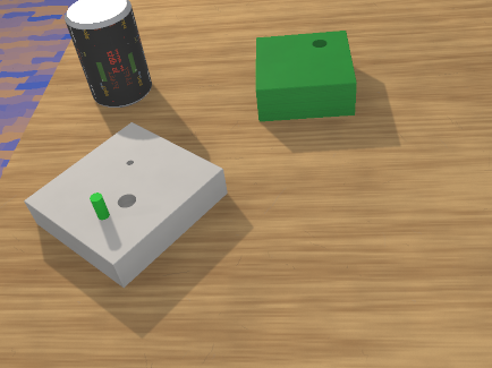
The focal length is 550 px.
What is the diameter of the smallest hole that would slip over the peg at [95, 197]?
0.011 m
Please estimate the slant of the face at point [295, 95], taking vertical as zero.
0 degrees
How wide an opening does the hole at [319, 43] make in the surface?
0.017 m
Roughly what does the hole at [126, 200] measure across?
0.017 m
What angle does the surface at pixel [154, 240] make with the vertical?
0 degrees
